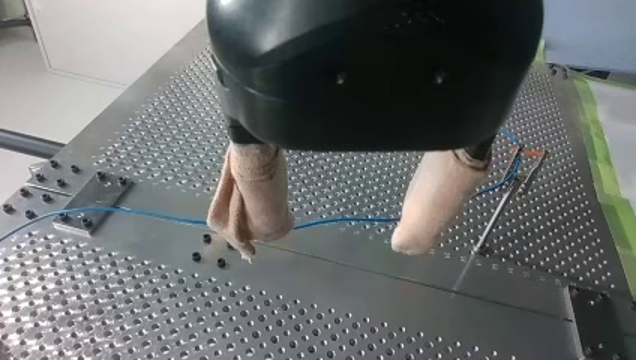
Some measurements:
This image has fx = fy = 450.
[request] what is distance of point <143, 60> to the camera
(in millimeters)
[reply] 1843 mm.
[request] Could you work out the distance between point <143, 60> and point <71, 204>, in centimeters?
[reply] 145.1 cm.
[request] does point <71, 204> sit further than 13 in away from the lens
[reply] Yes.
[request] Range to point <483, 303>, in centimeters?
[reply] 53.7 cm.
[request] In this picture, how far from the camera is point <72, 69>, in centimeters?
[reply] 193.1 cm.
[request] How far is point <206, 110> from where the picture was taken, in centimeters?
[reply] 75.7 cm.
